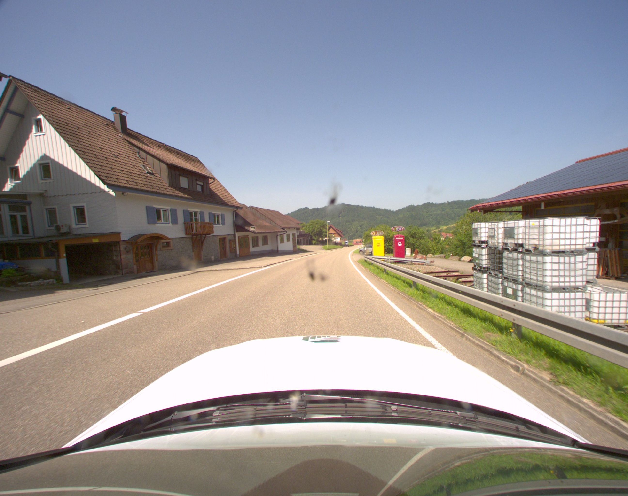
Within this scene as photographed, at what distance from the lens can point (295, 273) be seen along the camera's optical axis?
13.4m

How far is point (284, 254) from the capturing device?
36.4 meters

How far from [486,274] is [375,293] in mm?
6639

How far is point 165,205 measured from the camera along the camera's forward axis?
59.8 feet

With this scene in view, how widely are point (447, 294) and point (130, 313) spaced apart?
7.33m

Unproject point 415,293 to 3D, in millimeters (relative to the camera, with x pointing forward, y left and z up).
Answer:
(6729, -2780, -1317)

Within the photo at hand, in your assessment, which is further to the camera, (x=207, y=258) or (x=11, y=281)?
(x=207, y=258)

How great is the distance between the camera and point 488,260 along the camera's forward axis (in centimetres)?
1071

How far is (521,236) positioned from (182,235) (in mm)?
22032

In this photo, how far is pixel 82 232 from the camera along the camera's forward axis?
1505cm

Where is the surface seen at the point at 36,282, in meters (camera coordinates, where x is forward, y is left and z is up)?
(10.91, 13.10, -1.62)

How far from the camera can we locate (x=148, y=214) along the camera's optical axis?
16.7 meters

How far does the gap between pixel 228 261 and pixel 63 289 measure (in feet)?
43.6

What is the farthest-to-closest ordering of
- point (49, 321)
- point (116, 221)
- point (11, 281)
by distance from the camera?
point (116, 221) → point (11, 281) → point (49, 321)

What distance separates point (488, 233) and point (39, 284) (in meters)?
20.6

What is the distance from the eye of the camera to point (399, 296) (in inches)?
278

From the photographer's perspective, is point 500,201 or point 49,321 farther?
point 500,201

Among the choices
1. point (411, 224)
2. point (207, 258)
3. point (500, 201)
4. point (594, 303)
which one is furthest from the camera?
point (411, 224)

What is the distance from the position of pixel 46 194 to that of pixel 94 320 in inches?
664

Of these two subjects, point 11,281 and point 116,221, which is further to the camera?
point 116,221

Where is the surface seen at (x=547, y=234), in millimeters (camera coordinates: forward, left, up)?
(7412, -7238, 381)

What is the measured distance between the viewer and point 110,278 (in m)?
14.0

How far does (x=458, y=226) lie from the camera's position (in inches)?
1732
